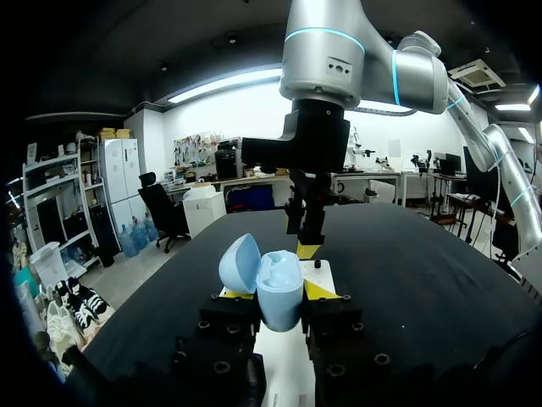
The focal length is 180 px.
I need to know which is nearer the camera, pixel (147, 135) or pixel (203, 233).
Pixel (203, 233).

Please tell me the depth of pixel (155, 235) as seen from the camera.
2.46 metres.

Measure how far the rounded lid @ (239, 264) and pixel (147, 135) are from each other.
3.95 metres.

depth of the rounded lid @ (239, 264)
0.09 metres.

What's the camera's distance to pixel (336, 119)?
0.16 metres.

